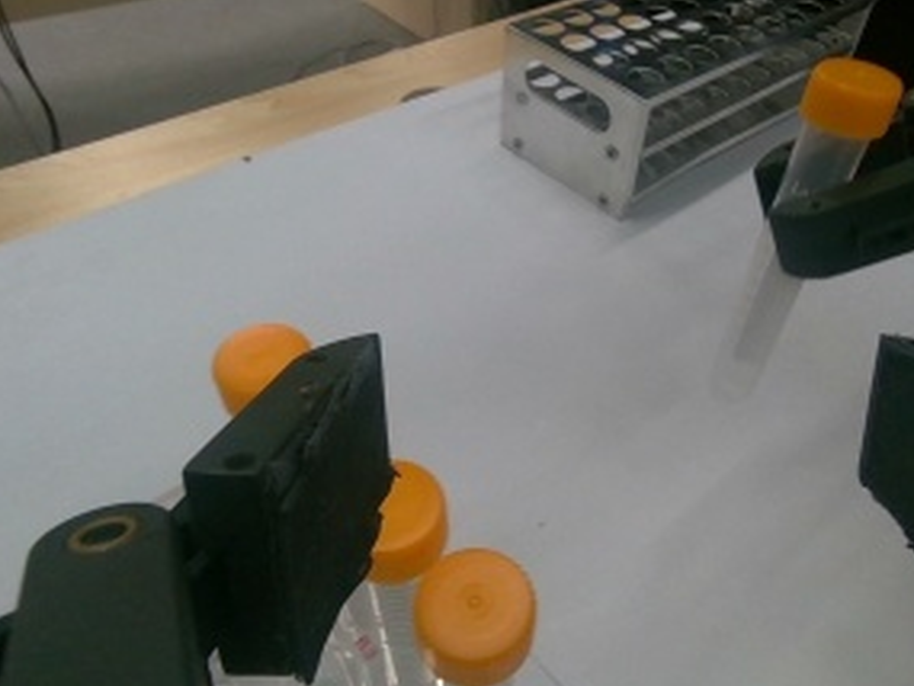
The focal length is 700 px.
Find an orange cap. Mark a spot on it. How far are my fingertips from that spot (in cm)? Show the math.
Where the fingertips would meet: pixel (617, 408), depth ≈ 11.2 cm
Orange cap: pixel (476, 594), depth ≈ 11.6 cm
Forward = object depth - fingertip depth = 11.6 - 11.2 = 0.4 cm
Right of the fingertips ≈ -2.3 cm
Down from the fingertips ≈ 3.1 cm
Straight-line distance = √(forward² + right² + down²) = √(0.4² + (-2.3)² + 3.1²) = 3.9 cm
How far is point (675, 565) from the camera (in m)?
0.254
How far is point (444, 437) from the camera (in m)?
0.283
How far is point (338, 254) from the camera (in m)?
0.350
